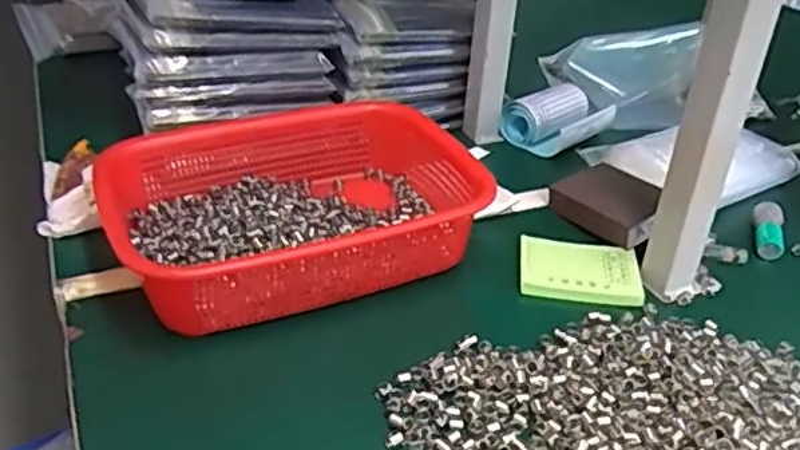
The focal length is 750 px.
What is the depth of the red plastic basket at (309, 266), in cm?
60.8
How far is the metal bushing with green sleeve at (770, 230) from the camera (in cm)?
66.5
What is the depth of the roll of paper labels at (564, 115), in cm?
83.1
